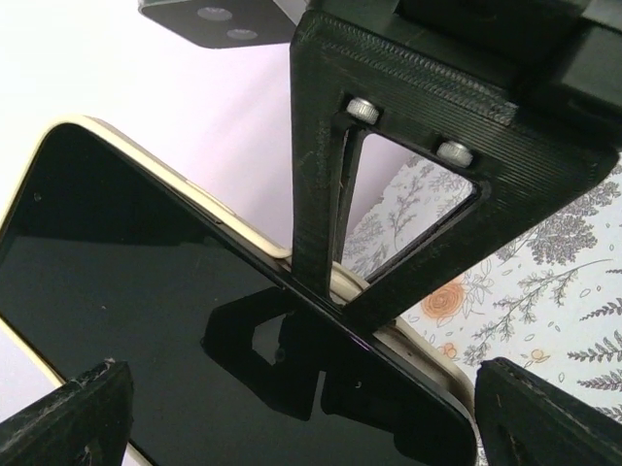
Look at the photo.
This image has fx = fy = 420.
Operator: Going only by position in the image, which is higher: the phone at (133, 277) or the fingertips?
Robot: the phone at (133, 277)
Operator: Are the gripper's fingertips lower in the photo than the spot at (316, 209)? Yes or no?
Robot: yes
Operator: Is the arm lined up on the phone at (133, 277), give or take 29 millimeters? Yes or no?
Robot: no
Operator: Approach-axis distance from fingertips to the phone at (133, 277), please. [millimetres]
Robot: 33
